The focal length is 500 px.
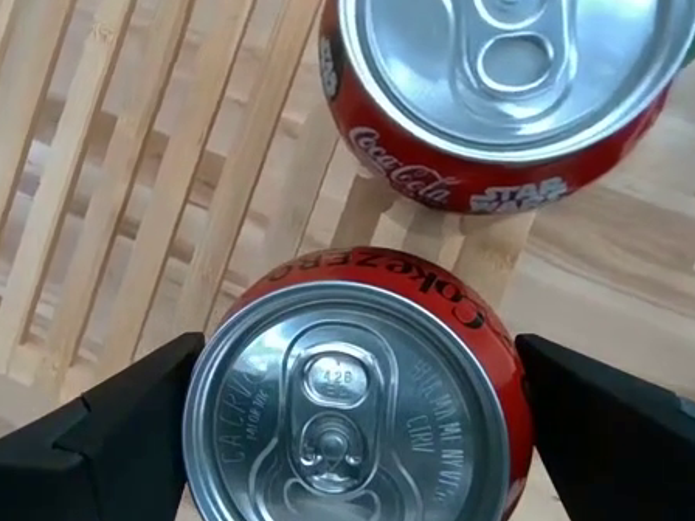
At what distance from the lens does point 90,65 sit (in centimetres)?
21.9

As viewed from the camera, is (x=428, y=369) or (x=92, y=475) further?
(x=428, y=369)

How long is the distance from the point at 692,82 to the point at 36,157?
1.326ft

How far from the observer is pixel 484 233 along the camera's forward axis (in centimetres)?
20.0

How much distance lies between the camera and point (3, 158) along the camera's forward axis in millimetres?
224

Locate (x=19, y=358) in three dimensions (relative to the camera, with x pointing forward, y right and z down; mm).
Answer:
(222, -151, 45)

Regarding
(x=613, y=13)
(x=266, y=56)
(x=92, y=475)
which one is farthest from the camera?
(x=266, y=56)

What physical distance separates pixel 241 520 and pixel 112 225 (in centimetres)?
17.1

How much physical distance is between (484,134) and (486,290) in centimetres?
12.8

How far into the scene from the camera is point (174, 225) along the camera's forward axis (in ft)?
0.70

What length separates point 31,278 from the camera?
8.73 inches

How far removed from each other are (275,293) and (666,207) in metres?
0.35

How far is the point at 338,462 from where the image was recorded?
82 millimetres

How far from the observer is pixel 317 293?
8.4 cm

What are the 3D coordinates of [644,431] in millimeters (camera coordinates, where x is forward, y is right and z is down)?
(70, 41, 24)

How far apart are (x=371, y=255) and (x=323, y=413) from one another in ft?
0.10

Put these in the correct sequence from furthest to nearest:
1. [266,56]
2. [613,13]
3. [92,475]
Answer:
[266,56] > [613,13] > [92,475]

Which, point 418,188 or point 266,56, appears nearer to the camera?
point 418,188

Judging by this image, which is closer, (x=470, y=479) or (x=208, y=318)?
(x=470, y=479)

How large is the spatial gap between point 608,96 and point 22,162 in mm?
241

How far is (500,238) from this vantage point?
200 millimetres

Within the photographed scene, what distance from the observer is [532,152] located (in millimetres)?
81

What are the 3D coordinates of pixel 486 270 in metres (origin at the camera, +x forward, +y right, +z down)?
(0.201, 0.054, 0.004)
